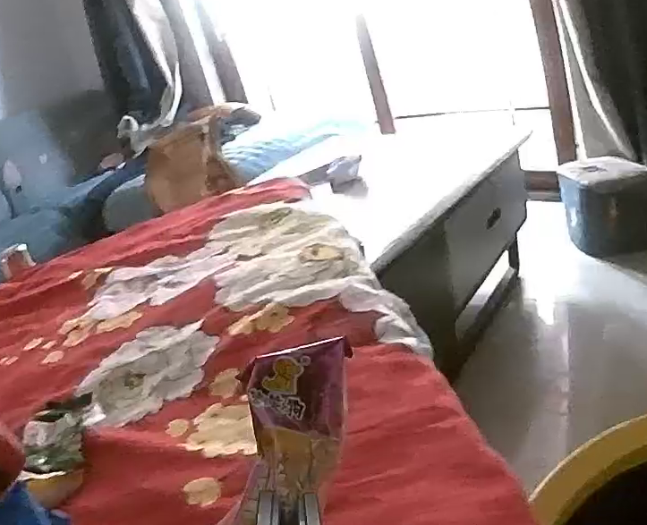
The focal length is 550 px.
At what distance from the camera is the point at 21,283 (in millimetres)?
667

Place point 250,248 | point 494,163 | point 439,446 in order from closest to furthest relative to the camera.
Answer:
point 439,446 < point 250,248 < point 494,163

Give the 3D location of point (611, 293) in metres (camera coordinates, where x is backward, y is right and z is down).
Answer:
(-1.378, 0.798, 0.053)

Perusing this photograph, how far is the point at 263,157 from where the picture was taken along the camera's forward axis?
1.820 meters

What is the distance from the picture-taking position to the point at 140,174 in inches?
84.72

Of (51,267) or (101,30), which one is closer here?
(51,267)

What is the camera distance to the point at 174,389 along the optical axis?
1.097ft

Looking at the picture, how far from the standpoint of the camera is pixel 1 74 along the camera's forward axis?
9.055 feet

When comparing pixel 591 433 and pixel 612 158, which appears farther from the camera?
pixel 612 158

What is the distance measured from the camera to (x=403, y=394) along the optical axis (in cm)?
27.3

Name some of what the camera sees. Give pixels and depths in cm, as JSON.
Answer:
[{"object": "green-and-silver wrapper", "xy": [54, 436], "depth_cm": 29.1}, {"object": "purple wrapper", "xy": [295, 426], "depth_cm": 13.5}]

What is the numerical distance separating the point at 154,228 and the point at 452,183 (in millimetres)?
650

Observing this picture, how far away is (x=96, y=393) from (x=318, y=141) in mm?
1710

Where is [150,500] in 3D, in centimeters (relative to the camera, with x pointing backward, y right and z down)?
(-23.9, -8.4, 11.3)

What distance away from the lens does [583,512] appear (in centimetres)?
26.3

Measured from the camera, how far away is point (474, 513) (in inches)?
7.44

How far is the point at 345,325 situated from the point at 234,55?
2.669m

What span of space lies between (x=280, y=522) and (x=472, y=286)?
1152 millimetres
